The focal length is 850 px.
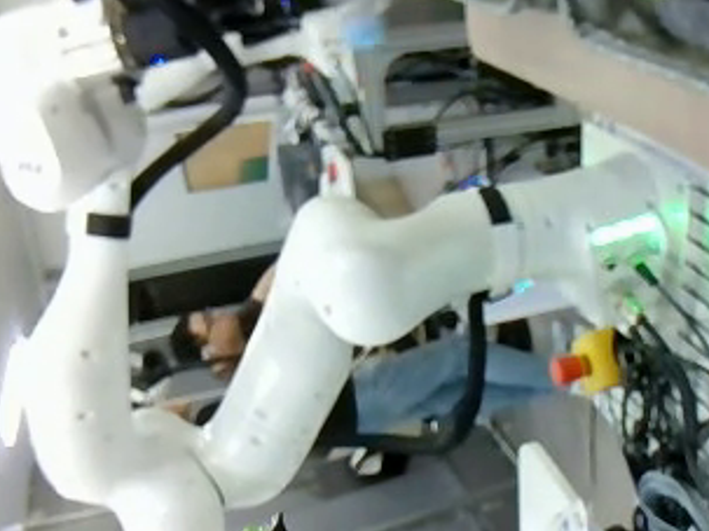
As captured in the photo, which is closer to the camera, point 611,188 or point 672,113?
point 672,113

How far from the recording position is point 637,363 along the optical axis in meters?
0.966

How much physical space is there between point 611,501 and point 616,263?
95.06 inches

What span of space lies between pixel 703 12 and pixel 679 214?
0.367 meters

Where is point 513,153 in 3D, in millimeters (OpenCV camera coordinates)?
(502, -362, 2699)

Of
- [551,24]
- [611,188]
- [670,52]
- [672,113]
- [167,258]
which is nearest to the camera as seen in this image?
[670,52]

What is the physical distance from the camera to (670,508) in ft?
3.126

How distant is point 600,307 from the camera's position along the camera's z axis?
3.101 ft

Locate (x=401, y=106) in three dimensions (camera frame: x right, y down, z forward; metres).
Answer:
(0.133, -0.478, 2.553)

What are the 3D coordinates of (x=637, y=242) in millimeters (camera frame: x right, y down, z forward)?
(302, -27, 886)

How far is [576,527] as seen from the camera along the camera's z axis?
104.2cm

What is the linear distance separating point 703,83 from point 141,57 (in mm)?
431

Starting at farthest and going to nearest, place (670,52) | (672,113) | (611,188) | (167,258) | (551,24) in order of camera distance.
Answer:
(167,258)
(611,188)
(551,24)
(672,113)
(670,52)

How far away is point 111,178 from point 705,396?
64.8 centimetres

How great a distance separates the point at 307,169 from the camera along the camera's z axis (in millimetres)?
2770

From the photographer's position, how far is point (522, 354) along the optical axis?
9.891 ft

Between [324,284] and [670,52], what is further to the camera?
[324,284]

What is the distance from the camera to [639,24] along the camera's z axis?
56.4cm

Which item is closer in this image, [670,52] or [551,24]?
[670,52]

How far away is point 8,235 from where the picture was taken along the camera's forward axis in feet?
17.316

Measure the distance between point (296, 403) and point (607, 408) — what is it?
0.481m

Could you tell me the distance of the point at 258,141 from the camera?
10.794 ft

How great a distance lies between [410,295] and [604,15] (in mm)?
360
